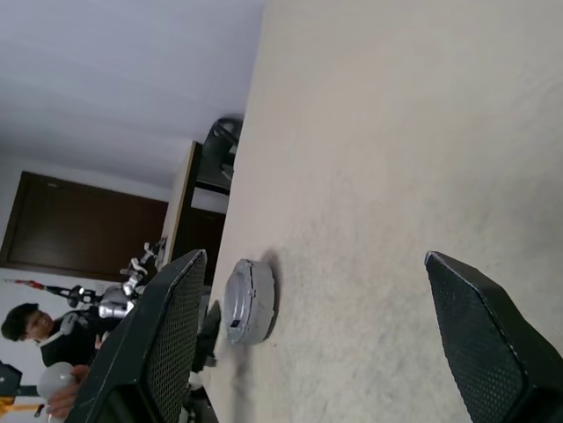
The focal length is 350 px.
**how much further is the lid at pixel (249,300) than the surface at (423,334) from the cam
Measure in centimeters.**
The depth gap between the surface at (423,334) and the farther lid at pixel (249,300) is 17.7 centimetres.

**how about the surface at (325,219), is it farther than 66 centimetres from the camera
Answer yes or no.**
no

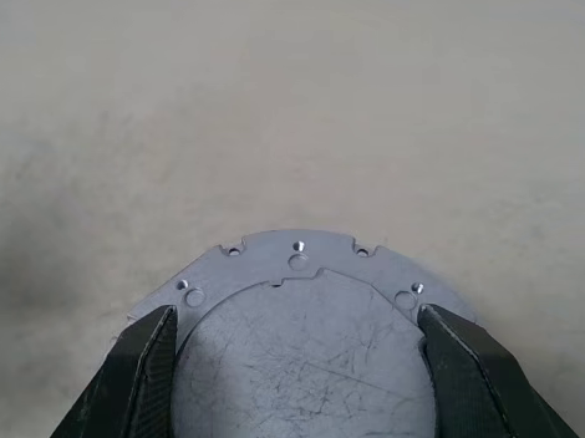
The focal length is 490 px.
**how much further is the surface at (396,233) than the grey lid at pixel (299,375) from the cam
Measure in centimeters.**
The depth gap between the grey lid at pixel (299,375) and the farther surface at (396,233) is 7.1 centimetres.

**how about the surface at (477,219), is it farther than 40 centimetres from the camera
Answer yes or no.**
no

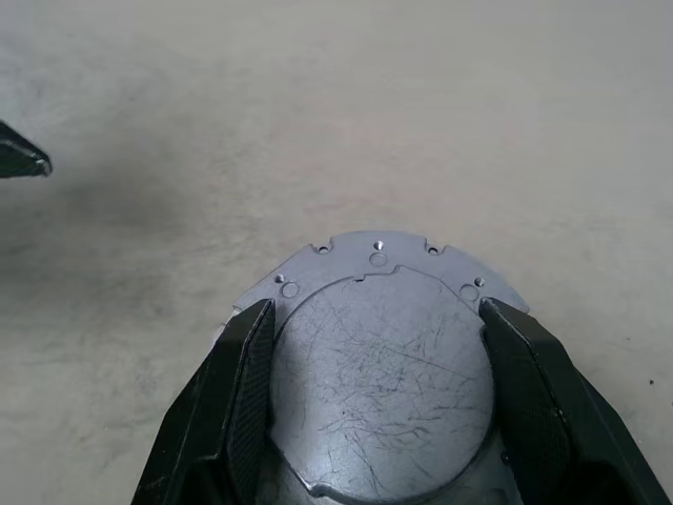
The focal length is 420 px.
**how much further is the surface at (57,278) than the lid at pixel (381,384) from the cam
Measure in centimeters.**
The depth gap between the lid at pixel (381,384) and the farther surface at (57,278) is 5.4 centimetres.

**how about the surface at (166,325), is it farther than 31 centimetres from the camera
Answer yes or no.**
no

